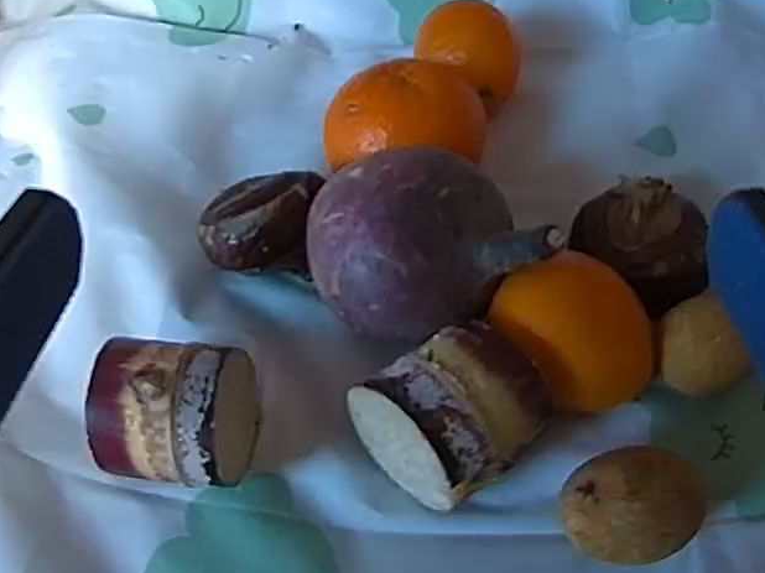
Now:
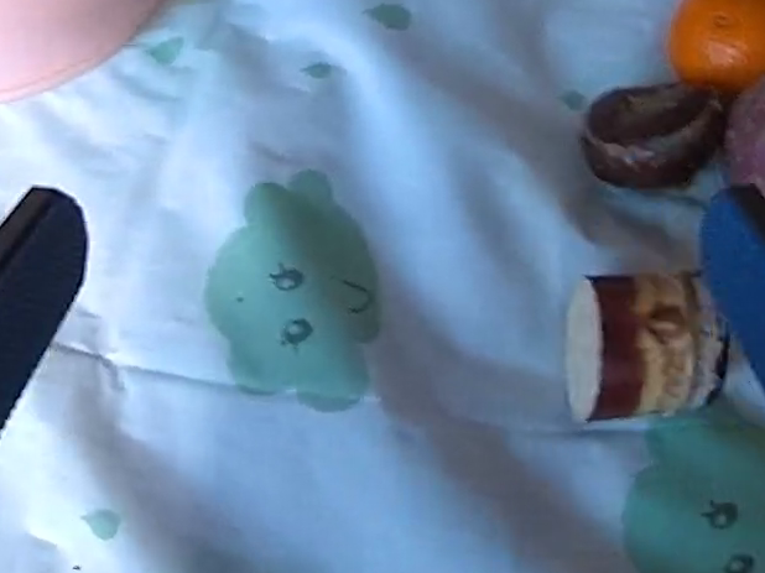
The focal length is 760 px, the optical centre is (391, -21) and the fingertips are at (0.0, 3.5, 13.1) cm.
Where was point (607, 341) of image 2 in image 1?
[91, 391]
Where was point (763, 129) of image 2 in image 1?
[319, 212]
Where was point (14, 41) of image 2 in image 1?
out of view
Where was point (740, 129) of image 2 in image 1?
[311, 213]
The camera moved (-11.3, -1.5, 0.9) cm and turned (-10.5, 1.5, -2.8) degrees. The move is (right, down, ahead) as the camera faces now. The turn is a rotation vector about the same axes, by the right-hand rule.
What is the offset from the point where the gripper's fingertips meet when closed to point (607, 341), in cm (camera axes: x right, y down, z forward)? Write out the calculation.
Match in image 1: (91, 391)
Lens distortion: too large to triangulate
Estimated depth ≈ 13.6 cm
Right of the camera ≈ 4.3 cm
Down from the camera ≈ 7.3 cm
Offset = (right, down, depth) − fingertips = (4.3, 7.3, 13.6) − (0.0, 3.5, 13.1) = (4.3, 3.8, 0.5) cm
Between the fingers? no
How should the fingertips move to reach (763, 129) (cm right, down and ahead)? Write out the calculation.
Match in image 1: (319, 212)
Lens distortion: too large to triangulate
Estimated depth ≈ 16.6 cm
Right of the camera ≈ 9.0 cm
Down from the camera ≈ 3.6 cm
Offset = (right, down, depth) − fingertips = (9.0, 3.6, 16.6) − (0.0, 3.5, 13.1) = (9.0, 0.1, 3.5) cm
Between the fingers? no
